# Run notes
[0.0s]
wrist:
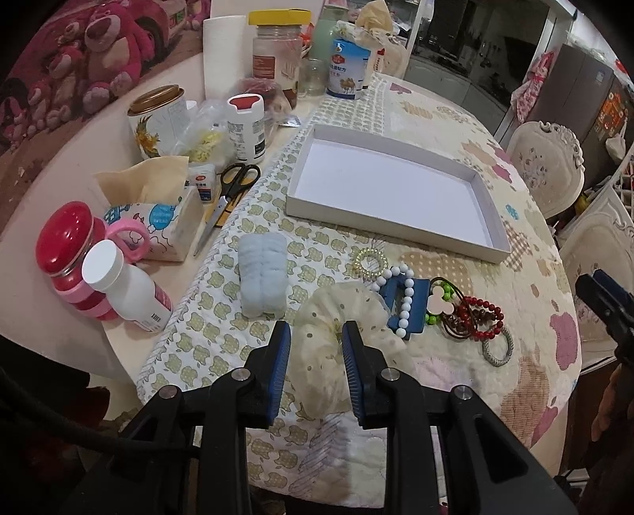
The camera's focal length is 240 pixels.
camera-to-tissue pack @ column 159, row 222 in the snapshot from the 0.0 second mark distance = 23 cm
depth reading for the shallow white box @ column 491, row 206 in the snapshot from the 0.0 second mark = 34 cm
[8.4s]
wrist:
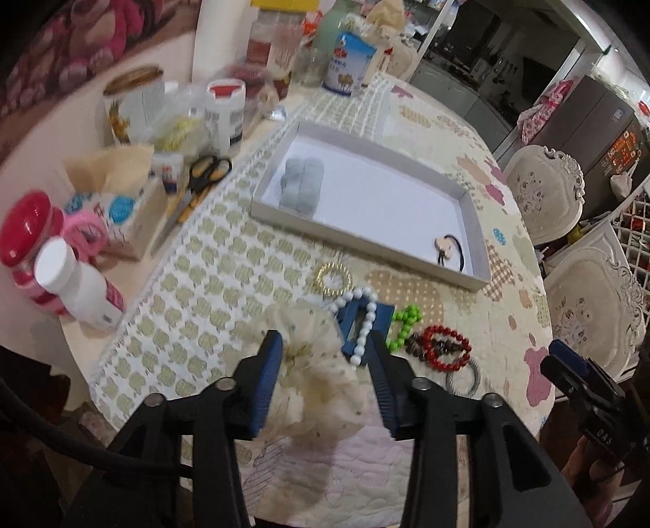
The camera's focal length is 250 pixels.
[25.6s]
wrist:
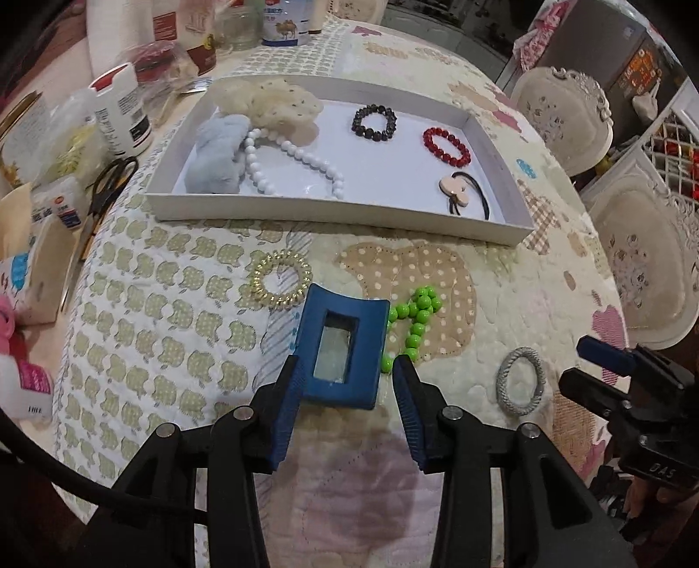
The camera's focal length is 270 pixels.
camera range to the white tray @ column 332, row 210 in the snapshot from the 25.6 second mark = 18 cm
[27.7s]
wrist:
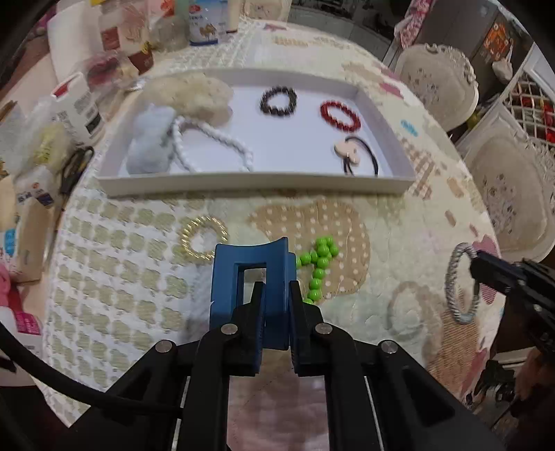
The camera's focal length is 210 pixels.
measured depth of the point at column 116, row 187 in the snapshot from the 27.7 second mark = 15 cm
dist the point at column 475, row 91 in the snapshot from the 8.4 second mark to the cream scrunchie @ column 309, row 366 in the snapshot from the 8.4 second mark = 374 cm
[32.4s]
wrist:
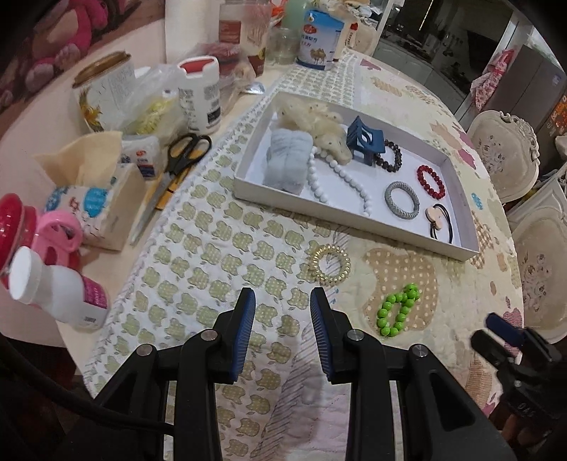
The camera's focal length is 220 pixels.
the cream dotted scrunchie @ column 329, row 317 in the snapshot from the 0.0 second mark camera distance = 21 cm
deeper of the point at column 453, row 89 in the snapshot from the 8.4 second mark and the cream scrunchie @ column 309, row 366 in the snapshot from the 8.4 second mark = the point at column 453, row 89 in the snapshot from the 8.4 second mark
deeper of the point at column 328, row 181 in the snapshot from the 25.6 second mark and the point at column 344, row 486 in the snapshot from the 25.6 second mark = the point at column 328, row 181 in the snapshot from the 25.6 second mark
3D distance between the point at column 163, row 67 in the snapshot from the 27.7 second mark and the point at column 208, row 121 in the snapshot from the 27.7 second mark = 28 cm
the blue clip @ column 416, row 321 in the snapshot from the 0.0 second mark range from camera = 22 cm
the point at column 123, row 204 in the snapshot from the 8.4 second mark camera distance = 19 cm
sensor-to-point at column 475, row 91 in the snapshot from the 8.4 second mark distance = 218 cm
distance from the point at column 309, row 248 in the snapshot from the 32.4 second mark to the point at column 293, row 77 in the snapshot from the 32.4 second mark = 41 cm
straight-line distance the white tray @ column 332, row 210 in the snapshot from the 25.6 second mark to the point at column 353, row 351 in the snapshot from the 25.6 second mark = 10 cm
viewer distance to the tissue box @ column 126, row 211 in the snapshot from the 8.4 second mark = 19 cm
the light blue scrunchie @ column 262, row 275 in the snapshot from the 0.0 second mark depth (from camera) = 21 cm
